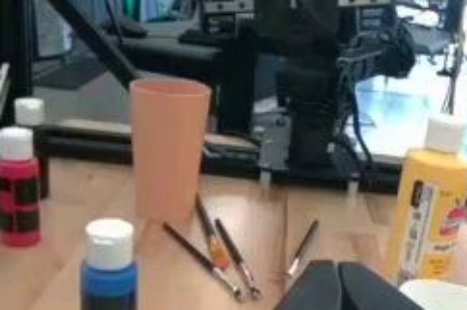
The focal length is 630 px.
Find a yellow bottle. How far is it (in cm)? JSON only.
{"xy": [437, 172], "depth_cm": 42.9}
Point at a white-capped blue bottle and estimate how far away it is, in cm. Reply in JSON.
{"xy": [107, 274], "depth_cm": 35.7}
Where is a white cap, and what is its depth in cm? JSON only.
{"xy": [110, 233], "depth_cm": 35.3}
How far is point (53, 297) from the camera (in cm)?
47.0
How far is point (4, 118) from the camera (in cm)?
73.2
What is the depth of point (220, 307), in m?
0.483
